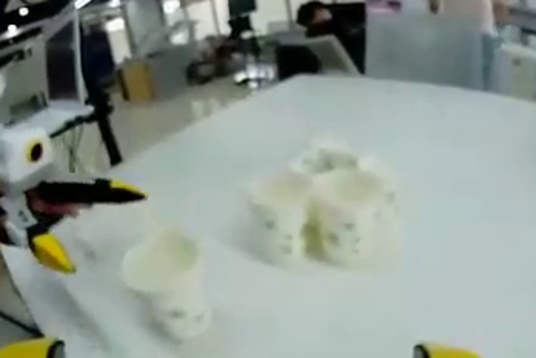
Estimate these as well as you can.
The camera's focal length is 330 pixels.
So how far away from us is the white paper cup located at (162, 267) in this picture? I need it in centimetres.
28.8 centimetres
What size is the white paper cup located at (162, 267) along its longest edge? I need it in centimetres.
10.3 centimetres
